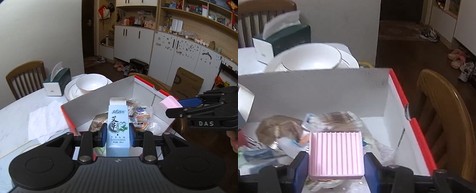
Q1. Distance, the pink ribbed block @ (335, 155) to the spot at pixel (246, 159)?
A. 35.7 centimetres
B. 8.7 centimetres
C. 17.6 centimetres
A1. C

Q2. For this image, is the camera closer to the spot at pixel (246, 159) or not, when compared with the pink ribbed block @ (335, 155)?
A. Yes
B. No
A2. B

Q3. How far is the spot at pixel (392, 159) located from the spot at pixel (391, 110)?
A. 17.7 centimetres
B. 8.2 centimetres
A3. B

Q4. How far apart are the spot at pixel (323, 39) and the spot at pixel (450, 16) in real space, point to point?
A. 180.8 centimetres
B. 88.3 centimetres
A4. A

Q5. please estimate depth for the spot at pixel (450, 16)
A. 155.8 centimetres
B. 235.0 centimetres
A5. B

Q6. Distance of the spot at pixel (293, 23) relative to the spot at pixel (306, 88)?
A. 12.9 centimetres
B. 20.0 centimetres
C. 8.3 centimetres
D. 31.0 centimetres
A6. D

